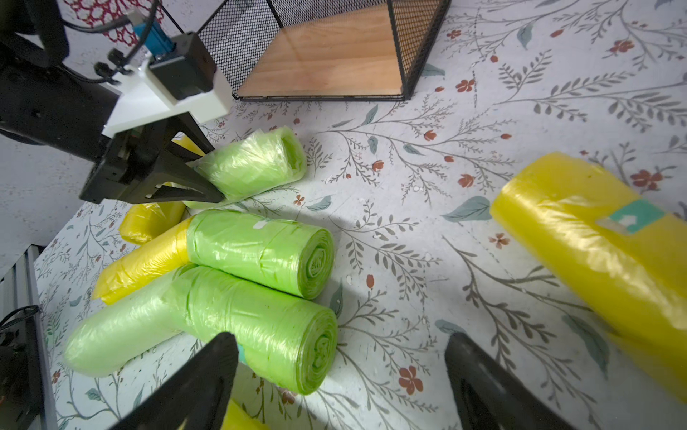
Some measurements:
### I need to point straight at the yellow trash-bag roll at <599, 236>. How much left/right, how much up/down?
The planar move that aligns the end effector with the yellow trash-bag roll at <599, 236> is 11.6 cm right and 3.0 cm up.

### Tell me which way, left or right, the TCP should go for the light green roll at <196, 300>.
The lateral correction needed for the light green roll at <196, 300> is to the left.

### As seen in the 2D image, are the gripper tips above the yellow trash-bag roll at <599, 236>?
No.

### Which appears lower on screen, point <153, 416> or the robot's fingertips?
Point <153, 416> is lower in the camera image.

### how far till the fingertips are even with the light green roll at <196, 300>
Depth-wise, along the approach, the light green roll at <196, 300> lies in front of the fingers by 7.0 cm.

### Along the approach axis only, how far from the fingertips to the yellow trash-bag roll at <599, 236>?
The fingertips would draw level with the yellow trash-bag roll at <599, 236> after a forward move of 3.0 cm.

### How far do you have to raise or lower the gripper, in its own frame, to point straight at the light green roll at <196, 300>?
In gripper coordinates, the vertical correction needed to align with the light green roll at <196, 300> is 5.0 cm down.

